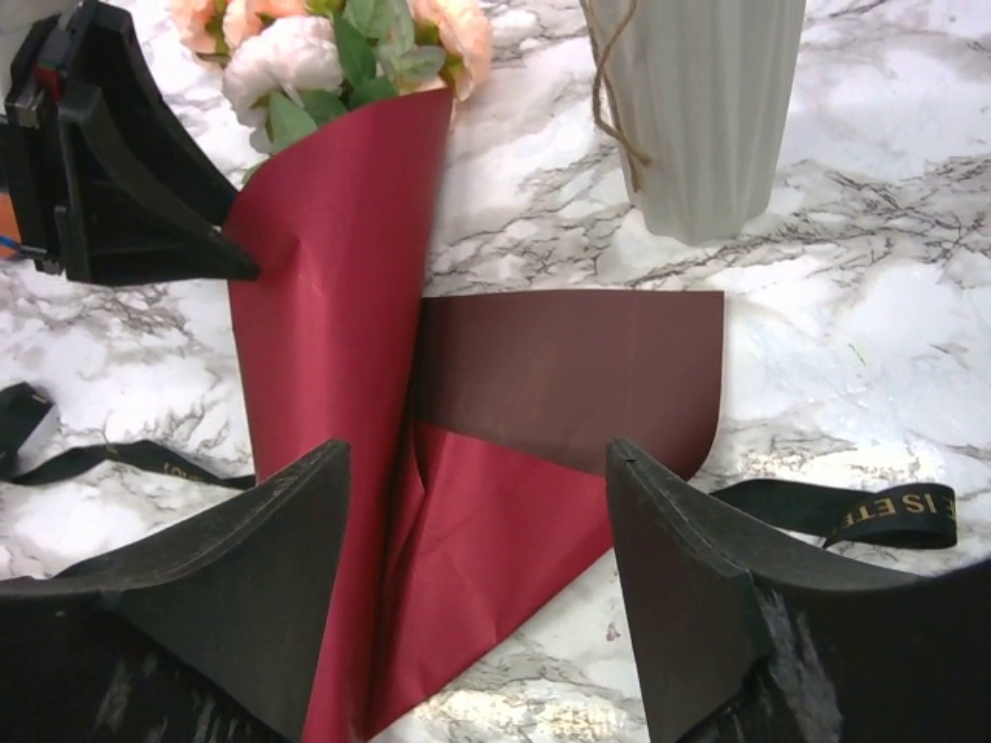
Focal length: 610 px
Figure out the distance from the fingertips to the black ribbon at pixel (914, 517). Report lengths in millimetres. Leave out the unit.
217

